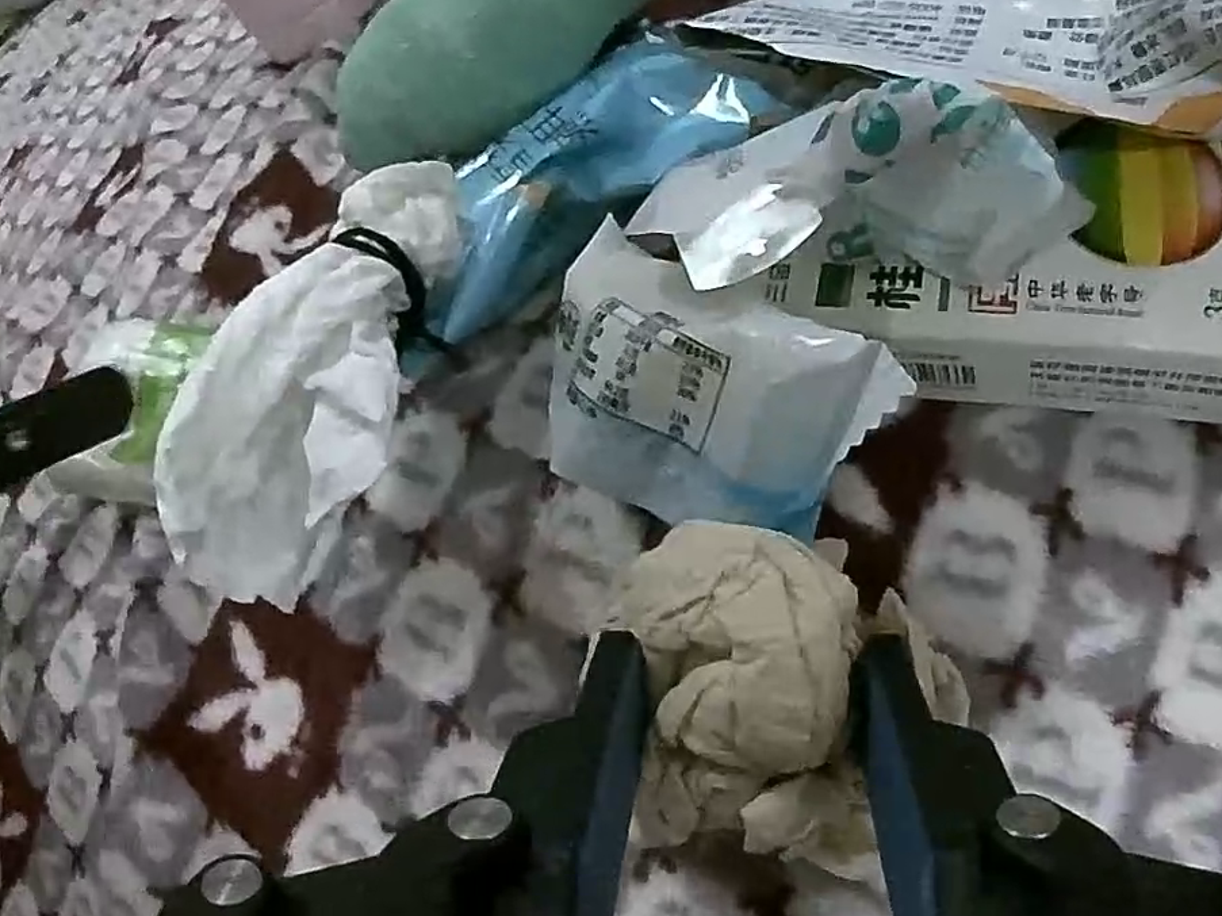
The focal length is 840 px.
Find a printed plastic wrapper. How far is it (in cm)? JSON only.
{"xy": [693, 407], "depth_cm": 12.4}
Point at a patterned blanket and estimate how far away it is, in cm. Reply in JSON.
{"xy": [1188, 609], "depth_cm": 12.4}
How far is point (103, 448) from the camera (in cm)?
18.2
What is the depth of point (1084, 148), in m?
0.128
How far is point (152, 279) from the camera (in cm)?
25.4
